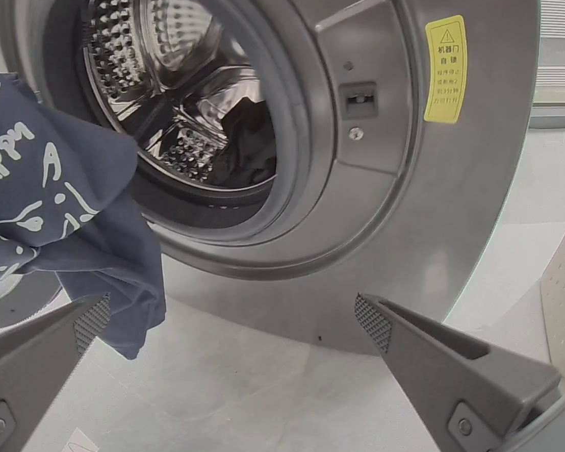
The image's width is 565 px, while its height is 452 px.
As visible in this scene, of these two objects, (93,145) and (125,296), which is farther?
(125,296)

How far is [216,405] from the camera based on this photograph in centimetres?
46.1

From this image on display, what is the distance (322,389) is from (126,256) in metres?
0.42

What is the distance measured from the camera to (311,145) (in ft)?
0.57

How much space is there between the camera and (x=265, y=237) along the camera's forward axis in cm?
27.3

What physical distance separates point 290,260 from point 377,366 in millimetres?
318

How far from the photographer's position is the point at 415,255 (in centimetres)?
21.7

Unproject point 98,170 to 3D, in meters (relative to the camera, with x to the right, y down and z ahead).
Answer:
(-0.112, -0.030, 0.136)

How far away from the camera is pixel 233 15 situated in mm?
114

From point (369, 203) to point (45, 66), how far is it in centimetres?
34.6

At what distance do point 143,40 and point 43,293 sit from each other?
550 mm

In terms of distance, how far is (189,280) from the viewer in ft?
1.51

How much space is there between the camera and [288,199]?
8.61 inches

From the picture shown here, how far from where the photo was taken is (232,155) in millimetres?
366

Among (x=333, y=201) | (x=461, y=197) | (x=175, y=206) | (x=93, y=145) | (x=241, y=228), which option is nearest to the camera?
(x=93, y=145)

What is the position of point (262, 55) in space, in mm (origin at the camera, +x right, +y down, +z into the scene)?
(-8, -96, 130)

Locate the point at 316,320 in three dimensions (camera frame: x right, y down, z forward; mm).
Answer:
(51, 137, 391)

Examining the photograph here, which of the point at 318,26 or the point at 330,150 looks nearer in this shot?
the point at 318,26

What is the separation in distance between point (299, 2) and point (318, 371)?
532 millimetres

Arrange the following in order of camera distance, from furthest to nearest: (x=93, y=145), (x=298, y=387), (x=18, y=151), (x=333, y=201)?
(x=298, y=387)
(x=333, y=201)
(x=93, y=145)
(x=18, y=151)

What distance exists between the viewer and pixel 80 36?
0.641 feet

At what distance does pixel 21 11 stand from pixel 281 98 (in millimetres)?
289
